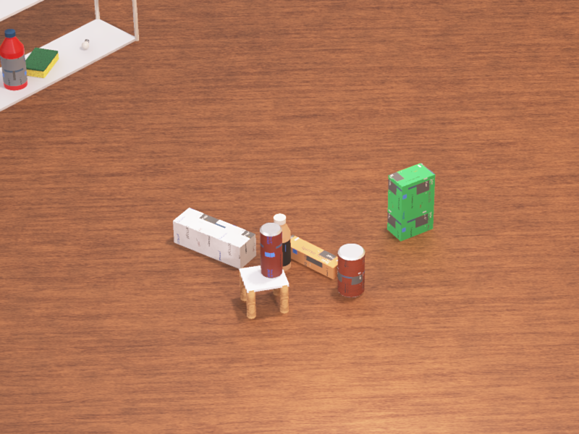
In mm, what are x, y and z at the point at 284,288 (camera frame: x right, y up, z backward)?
(-13, -173, -4621)

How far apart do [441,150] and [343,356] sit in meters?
0.911

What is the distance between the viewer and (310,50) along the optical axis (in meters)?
5.667

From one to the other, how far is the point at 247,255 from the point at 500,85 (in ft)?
3.565

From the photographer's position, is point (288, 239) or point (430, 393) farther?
point (288, 239)

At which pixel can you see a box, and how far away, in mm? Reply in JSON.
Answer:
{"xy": [410, 202], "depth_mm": 4842}

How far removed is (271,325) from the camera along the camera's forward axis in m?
4.627

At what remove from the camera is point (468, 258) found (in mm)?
4835

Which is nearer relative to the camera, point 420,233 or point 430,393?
point 430,393

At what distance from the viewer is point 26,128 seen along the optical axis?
5344 millimetres

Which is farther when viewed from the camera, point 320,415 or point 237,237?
point 237,237

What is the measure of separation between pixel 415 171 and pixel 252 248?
453mm

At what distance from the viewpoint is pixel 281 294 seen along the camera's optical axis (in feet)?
15.196

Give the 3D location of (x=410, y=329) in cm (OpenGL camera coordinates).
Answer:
(28.8, -26.9, -461.0)

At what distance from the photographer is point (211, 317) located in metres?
4.654

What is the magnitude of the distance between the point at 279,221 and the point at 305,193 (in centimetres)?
36.3

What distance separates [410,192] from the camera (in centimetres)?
482.4

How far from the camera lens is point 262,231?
4.566 metres
